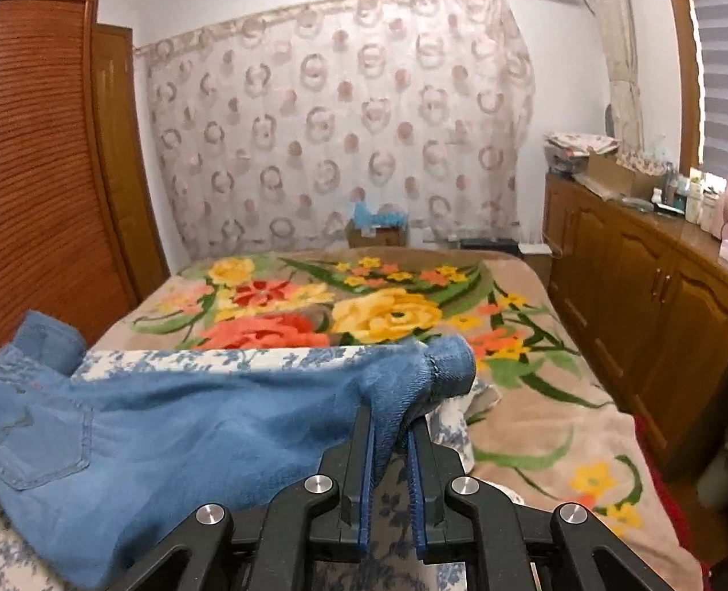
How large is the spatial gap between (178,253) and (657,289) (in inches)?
105.74

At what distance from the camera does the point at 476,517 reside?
2.40 inches

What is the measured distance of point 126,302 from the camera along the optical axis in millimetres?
1235

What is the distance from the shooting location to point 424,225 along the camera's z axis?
2.031m

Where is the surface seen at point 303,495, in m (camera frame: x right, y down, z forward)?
(-0.014, 0.044, 0.069)

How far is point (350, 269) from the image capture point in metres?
1.303

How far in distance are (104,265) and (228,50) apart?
4.708 ft

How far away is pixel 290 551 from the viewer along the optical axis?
0.052 m

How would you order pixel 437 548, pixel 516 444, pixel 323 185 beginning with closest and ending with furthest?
1. pixel 437 548
2. pixel 516 444
3. pixel 323 185

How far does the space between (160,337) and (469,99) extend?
1.834m

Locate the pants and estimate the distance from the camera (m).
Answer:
[169, 432], 0.139 m

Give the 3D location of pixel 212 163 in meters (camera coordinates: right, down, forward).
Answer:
(-0.947, -0.832, 1.941)

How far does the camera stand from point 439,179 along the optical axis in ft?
6.248

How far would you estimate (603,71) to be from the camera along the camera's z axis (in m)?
1.448

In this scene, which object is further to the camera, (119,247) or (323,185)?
(323,185)

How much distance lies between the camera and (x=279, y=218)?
209.6cm

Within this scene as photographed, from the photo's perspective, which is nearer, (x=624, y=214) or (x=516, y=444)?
(x=516, y=444)

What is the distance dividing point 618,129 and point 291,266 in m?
1.760
